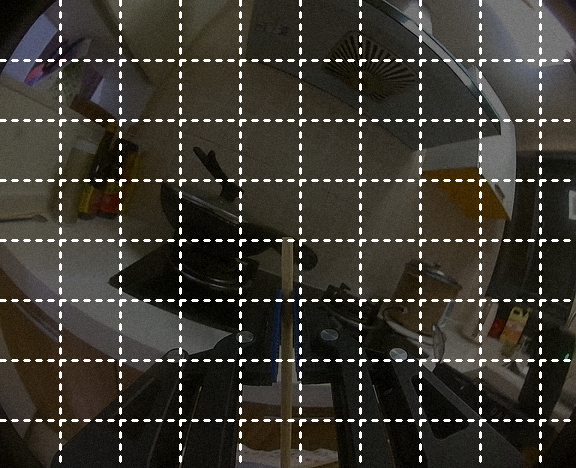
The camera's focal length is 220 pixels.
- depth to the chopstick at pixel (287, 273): 13 cm
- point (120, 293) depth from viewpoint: 25 cm
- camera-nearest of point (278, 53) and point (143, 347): point (143, 347)
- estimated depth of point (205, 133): 70 cm
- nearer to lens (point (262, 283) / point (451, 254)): point (262, 283)
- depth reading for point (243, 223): 35 cm
